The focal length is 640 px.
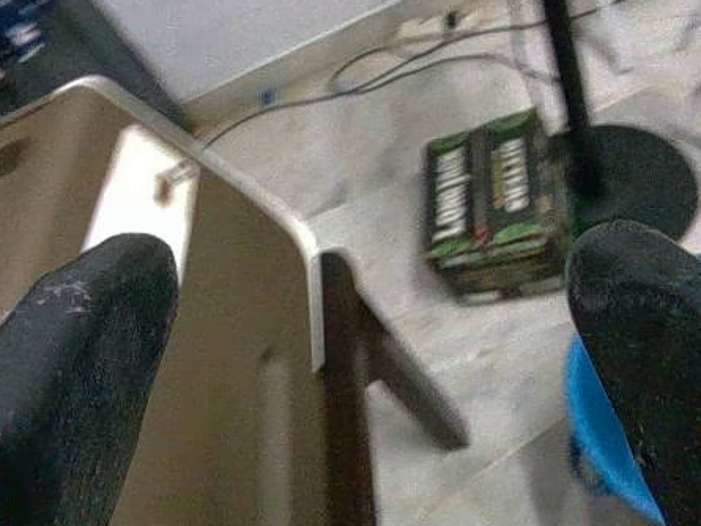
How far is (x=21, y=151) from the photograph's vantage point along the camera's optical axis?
356 mm

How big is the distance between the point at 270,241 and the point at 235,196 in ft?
0.13

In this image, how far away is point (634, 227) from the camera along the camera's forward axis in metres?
0.10

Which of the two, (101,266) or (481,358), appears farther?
(481,358)

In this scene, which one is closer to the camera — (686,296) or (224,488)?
(686,296)

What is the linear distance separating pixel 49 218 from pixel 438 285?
2.586ft

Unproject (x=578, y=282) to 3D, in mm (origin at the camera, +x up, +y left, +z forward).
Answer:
(-3, -36, 102)

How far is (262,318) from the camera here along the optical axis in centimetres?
38.4

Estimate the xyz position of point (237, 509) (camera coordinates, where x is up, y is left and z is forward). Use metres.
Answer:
(-0.116, 0.054, 0.306)

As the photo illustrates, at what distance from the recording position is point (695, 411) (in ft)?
0.24

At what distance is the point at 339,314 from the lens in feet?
1.79

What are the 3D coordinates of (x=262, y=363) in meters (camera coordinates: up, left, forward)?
(-0.057, 0.051, 0.369)

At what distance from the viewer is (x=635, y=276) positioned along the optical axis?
85 mm

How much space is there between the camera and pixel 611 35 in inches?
42.93

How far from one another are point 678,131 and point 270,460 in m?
0.92

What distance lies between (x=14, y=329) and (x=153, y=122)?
34.4cm

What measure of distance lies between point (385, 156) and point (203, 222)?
2.931 ft

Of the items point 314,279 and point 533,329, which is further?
point 533,329

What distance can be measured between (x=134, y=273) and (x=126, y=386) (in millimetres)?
15

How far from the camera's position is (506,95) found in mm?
1194

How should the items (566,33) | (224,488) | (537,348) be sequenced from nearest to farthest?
(224,488) → (566,33) → (537,348)

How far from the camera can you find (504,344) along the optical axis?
3.063 ft

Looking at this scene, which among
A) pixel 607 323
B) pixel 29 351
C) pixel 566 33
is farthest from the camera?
pixel 566 33
